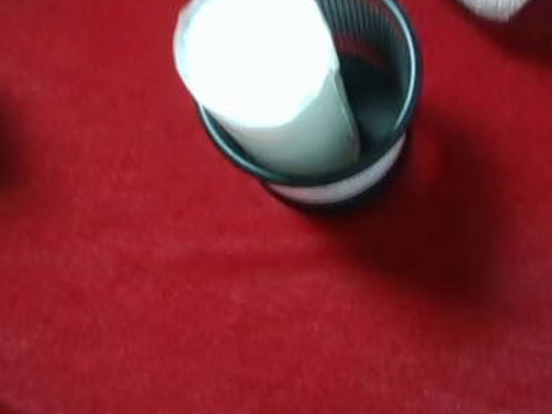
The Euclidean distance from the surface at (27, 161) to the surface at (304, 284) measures 0.158 m.
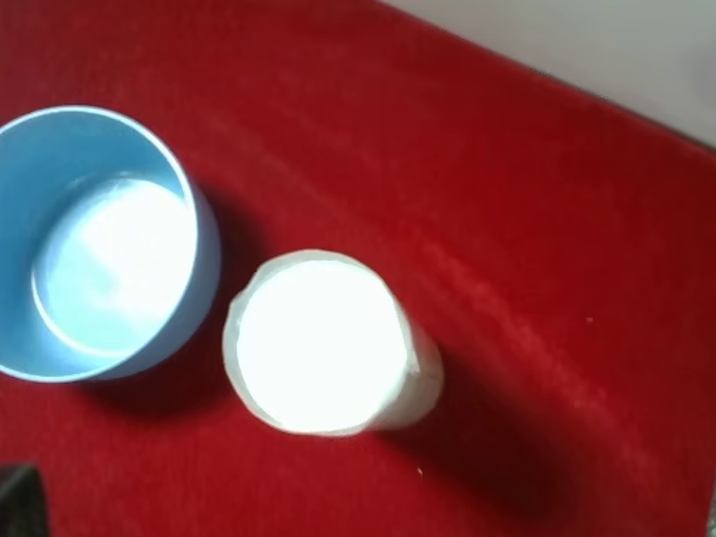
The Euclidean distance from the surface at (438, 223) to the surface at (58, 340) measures 0.177 m.
